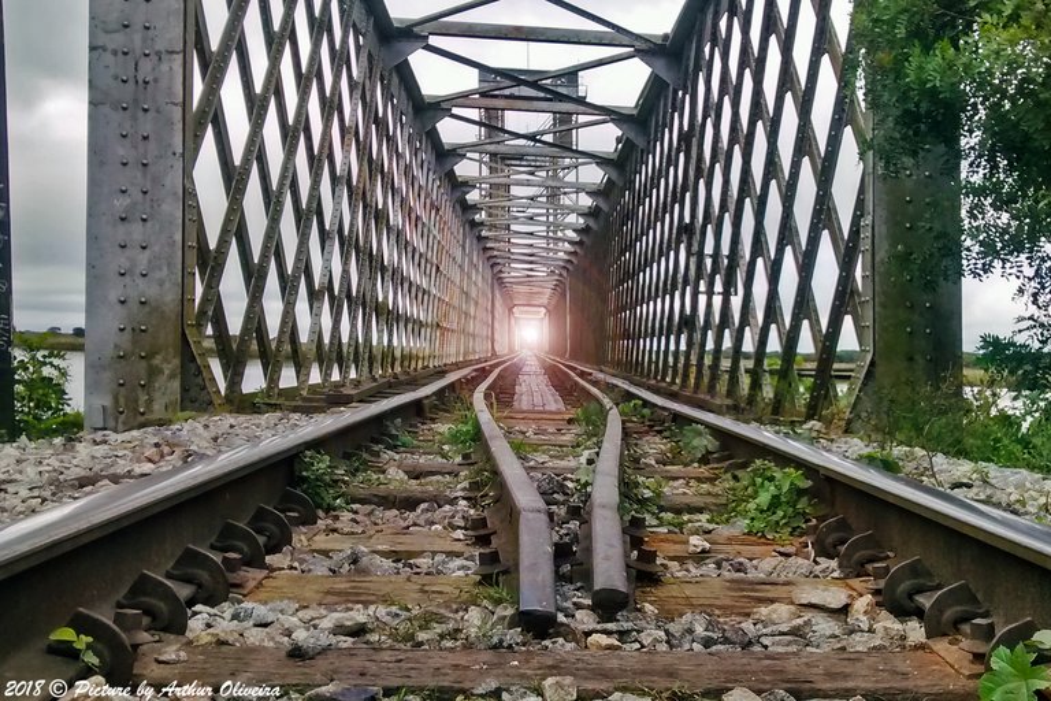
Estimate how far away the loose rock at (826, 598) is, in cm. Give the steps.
Endpoints: (791, 596), (852, 600)
Actual span: about 14.5 cm
Span in the image = sqrt((852 - 791)^2 + (600 - 596)^2) = 61 px
Focal length: about 870 px
Distance = focal length * actual span / span in the image = 870 * 14.5 / 61 = 206.8 cm
